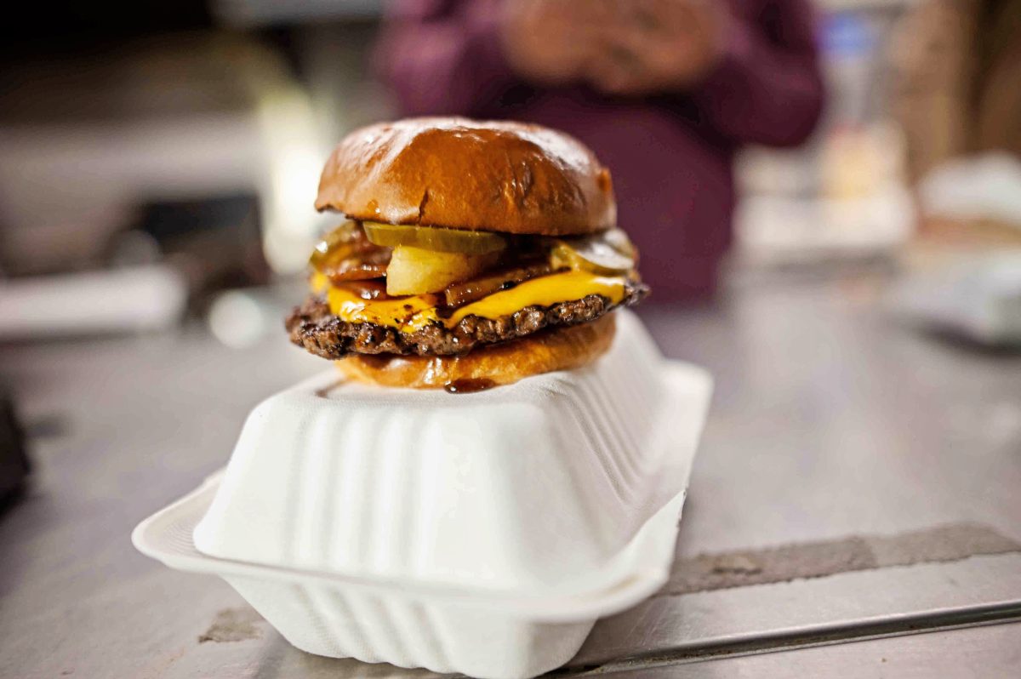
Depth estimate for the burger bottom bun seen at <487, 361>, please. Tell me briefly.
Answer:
The range from the camera to the burger bottom bun seen at <487, 361> is 12.4in.
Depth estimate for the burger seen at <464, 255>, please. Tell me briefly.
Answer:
The range from the camera to the burger seen at <464, 255> is 12.5in.
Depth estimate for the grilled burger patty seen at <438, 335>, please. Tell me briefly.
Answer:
The range from the camera to the grilled burger patty seen at <438, 335> is 12.0in.
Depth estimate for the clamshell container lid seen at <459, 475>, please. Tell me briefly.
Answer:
The range from the camera to the clamshell container lid seen at <459, 475> is 10.8in.
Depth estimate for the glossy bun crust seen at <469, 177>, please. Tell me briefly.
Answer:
The range from the camera to the glossy bun crust seen at <469, 177> is 12.0in.
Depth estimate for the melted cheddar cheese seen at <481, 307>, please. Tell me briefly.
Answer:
The range from the camera to the melted cheddar cheese seen at <481, 307> is 12.5in.
